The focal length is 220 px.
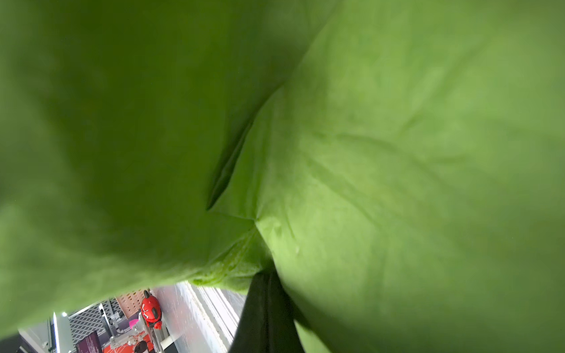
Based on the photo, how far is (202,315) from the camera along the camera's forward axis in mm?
229

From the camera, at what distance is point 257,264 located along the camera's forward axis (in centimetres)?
8.6

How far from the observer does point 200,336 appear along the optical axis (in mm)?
278

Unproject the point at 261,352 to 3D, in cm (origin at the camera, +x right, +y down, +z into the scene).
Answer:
(-0.6, 4.3, 6.2)

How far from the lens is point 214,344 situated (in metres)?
0.230

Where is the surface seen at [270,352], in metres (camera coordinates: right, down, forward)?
(-0.004, 0.043, 0.062)

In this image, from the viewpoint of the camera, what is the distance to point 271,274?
0.093 meters

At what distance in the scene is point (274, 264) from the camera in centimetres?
8.8

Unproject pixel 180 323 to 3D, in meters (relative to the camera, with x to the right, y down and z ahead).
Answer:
(-0.173, 0.231, 0.382)

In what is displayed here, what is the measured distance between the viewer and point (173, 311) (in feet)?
1.315

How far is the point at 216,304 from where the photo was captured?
0.615ft

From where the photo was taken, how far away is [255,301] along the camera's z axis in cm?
7.8
